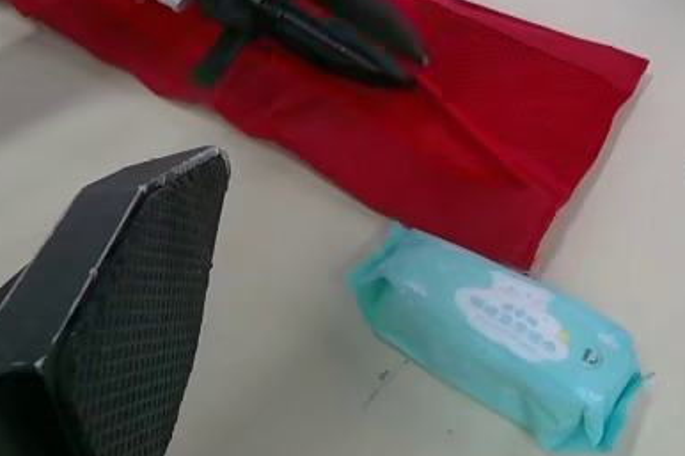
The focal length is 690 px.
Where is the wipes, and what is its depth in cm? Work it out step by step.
Position in the image: (501, 334)
Opposite edges: (375, 251), (625, 414)
Apparent size = √((625 - 375)² + (414 - 251)²) = 298 px
Real size ≈ 9.8 cm
Depth = focal length × real size / apparent size = 690 × 9.8 / 298 = 22.7 cm
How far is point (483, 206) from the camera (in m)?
0.28
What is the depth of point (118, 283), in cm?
6.7
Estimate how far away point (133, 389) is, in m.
0.07
